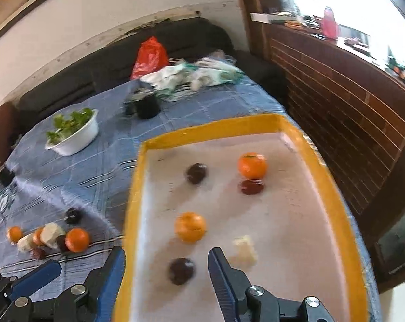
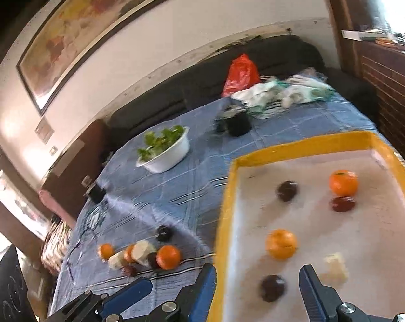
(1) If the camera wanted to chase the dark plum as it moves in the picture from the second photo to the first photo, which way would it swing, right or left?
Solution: left
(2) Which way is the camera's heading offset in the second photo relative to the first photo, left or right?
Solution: left
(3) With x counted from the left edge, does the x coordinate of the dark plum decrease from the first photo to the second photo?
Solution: no
